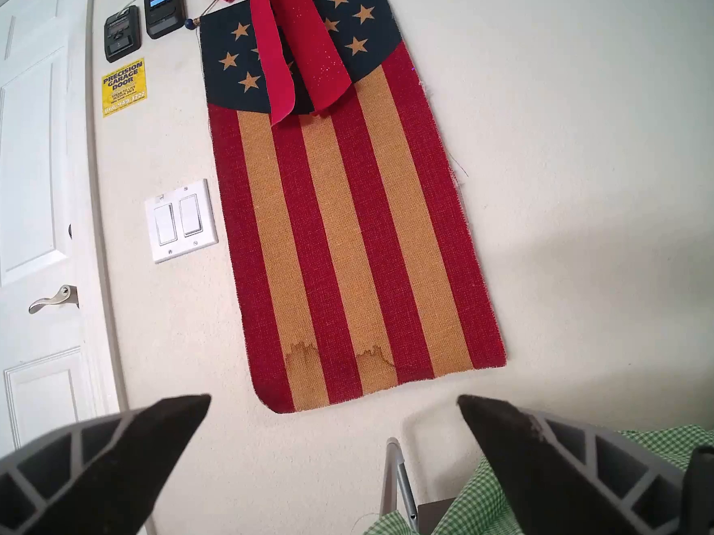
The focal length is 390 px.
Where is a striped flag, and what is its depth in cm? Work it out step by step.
Position in the image: (364, 296)
Edges: (225, 223), (445, 158)
Apparent size = sqrt((445 - 225)**2 + (223 - 158)**2) = 229 px
True size ~ 33.5 cm
Depth = focal length * true size / apparent size = 390 * 33.5 / 229 = 57.1 cm
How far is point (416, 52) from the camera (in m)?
0.58
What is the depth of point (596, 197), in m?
0.51
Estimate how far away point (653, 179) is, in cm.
49.5
